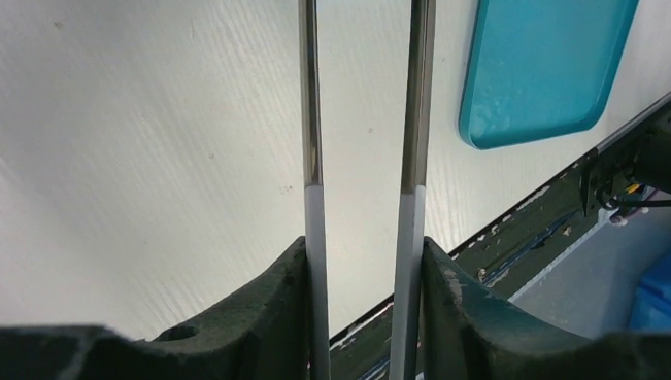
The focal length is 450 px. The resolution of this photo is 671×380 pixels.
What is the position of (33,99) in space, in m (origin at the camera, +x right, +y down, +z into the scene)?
(-0.125, -0.038, 0.193)

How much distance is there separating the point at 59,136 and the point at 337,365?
0.266 metres

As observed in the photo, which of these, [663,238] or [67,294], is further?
[663,238]

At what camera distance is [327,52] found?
250mm

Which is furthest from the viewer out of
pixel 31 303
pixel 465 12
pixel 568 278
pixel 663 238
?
pixel 663 238

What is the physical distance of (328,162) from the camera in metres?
0.281

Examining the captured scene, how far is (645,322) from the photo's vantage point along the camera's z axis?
69.6 cm

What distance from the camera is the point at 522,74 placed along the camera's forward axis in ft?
1.095

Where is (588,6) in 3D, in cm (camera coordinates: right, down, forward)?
(20.4, -14.8, 34.1)

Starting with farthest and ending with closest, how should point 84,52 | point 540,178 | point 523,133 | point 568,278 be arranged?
1. point 568,278
2. point 540,178
3. point 523,133
4. point 84,52

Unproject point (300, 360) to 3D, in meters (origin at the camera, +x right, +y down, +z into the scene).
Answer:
(-0.008, 0.040, 0.104)

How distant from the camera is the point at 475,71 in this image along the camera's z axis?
0.996ft

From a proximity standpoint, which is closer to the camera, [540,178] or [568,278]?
[540,178]

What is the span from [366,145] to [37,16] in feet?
0.589

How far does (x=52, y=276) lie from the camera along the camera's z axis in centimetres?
22.7

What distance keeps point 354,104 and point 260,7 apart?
0.262ft

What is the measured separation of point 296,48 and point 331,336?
222mm

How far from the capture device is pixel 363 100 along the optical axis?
276mm

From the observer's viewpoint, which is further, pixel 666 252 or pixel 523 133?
pixel 666 252

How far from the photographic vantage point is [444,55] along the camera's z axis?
0.293m

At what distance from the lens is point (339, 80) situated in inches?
10.29
